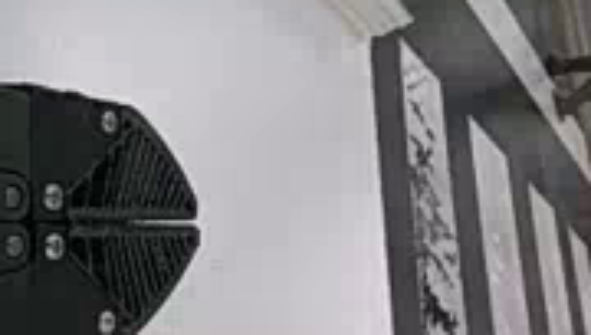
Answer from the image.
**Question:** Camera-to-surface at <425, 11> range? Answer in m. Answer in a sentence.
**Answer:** The surface at <425, 11> has a depth from the camera of 3.23 meters.

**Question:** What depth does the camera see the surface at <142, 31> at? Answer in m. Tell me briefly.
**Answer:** The surface at <142, 31> is at a depth of 0.38 meters.

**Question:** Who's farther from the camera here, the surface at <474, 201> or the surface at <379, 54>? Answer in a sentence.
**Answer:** When the surface at <474, 201> and the surface at <379, 54> are compared by camera distance, the farther is the surface at <474, 201>.

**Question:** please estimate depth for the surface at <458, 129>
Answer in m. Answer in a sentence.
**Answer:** The camera sees the surface at <458, 129> at a depth of 3.20 meters.

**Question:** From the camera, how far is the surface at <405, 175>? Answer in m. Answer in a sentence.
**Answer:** The camera sees the surface at <405, 175> at a depth of 2.55 meters.

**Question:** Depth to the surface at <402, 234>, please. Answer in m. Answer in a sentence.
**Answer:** The camera is separated from the surface at <402, 234> by 2.39 meters.

